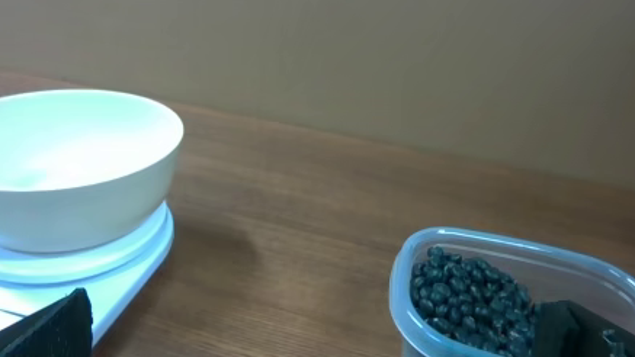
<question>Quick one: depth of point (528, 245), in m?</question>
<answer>approximately 0.324 m</answer>
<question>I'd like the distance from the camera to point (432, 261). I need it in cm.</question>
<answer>approximately 30.4 cm</answer>
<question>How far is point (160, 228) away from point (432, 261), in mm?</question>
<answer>approximately 202 mm</answer>
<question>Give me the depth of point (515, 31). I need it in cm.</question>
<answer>approximately 53.1 cm</answer>
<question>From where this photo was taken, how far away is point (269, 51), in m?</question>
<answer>approximately 0.612 m</answer>
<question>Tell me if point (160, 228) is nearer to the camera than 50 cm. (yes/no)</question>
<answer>yes</answer>
